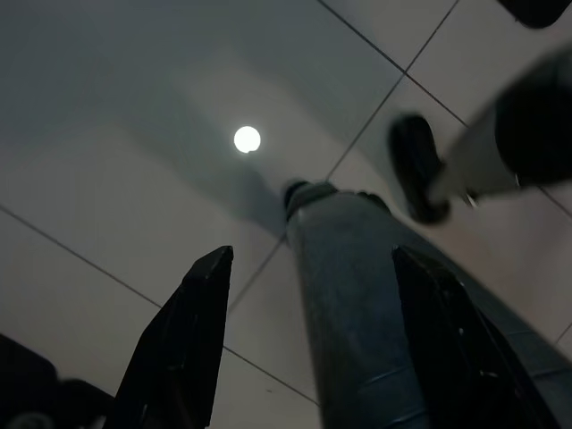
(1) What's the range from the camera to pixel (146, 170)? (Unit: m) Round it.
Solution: 0.57 metres.
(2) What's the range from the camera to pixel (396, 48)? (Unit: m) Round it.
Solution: 0.57 metres.
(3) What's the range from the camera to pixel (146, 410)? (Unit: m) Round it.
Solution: 0.06 metres.
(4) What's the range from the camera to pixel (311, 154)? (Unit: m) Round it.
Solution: 0.59 metres.
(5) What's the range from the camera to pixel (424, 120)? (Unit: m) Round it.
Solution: 0.59 metres.
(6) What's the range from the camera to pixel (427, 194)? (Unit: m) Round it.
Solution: 0.58 metres.
